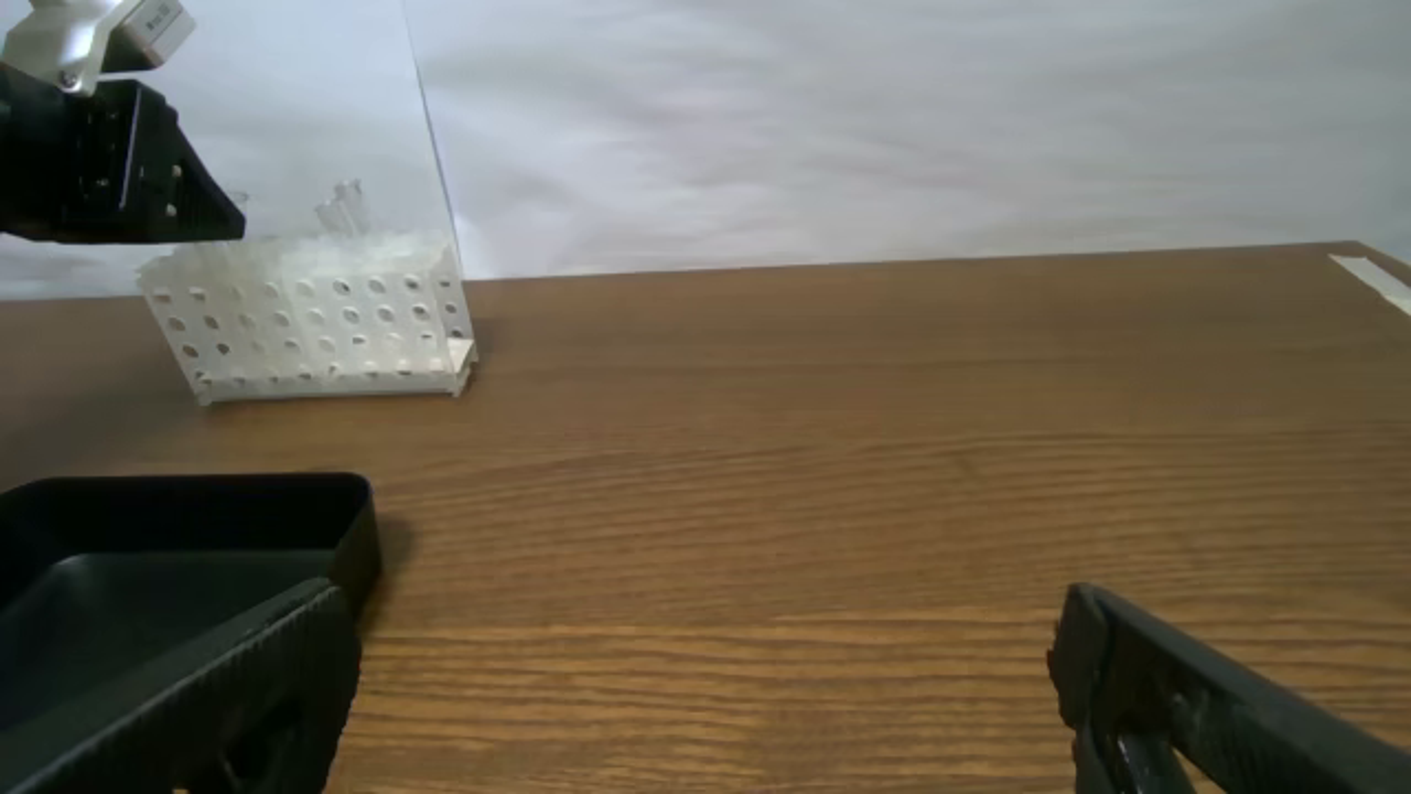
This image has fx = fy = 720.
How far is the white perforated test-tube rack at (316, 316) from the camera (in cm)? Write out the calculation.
Actual size ≈ 18.8 cm
Edges: (156, 319), (467, 308)
Size in pixels = √((467 − 156)² + (319 − 308)²) = 311 px
Distance = focal length × actual size ÷ size in pixels = 720 × 18.8 ÷ 311 = 43.5 cm
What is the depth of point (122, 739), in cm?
6.3
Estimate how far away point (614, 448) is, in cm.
41.6
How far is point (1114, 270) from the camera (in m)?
0.584
